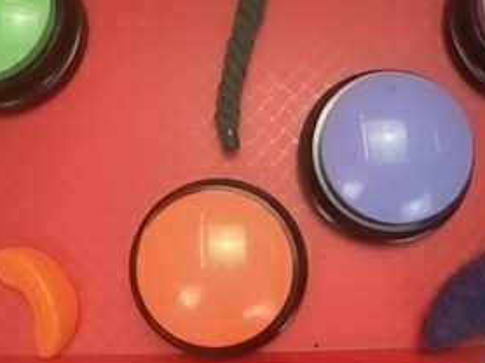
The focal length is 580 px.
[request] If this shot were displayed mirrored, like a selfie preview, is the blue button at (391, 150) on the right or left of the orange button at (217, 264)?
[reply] left
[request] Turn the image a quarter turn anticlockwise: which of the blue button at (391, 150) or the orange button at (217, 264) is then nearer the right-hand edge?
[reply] the orange button
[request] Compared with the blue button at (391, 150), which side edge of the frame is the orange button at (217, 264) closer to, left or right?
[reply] left
